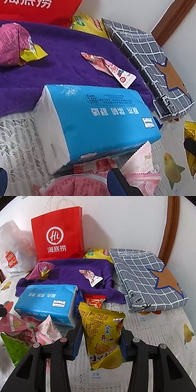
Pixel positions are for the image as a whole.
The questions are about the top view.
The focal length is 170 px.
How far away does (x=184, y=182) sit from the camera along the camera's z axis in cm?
27.3

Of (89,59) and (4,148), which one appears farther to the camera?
(89,59)

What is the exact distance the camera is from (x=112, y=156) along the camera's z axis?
19.1 centimetres

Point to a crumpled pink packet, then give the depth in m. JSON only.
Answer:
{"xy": [6, 46], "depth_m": 0.192}

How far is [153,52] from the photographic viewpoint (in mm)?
552

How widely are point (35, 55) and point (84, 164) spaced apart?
16.5 centimetres

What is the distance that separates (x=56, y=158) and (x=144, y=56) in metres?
0.467

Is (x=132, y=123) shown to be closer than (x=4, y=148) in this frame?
No

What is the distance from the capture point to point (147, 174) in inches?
7.30

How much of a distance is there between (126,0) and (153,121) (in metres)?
0.467

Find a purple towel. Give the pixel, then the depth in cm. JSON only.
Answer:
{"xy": [6, 91], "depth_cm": 16.2}

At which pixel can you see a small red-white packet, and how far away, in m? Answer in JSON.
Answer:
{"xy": [110, 70], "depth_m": 0.341}

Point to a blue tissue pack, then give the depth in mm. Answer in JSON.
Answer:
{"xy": [100, 123], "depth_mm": 168}

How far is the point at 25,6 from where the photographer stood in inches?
10.84

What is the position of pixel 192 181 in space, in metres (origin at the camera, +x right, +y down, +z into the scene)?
(0.228, 0.167, 0.296)

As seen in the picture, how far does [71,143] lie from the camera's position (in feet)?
0.453

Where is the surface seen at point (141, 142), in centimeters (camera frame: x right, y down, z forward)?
(5.5, 5.1, 19.4)

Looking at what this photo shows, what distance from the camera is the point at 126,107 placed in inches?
8.27

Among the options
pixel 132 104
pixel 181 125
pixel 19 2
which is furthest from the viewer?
pixel 181 125

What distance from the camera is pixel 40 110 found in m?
0.183

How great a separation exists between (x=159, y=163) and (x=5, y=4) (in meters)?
0.419
